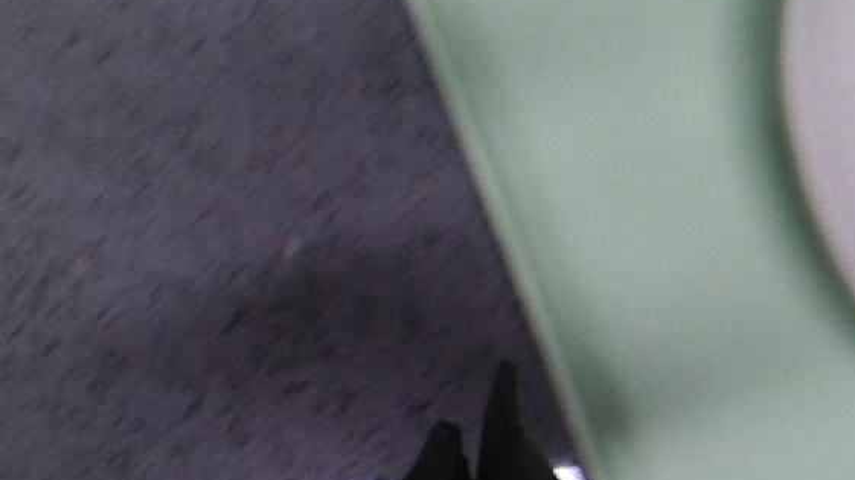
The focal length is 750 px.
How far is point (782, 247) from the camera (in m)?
0.205
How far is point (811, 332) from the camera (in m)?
0.205
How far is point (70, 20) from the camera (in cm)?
19.9
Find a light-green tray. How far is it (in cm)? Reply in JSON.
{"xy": [781, 474], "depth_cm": 20.4}
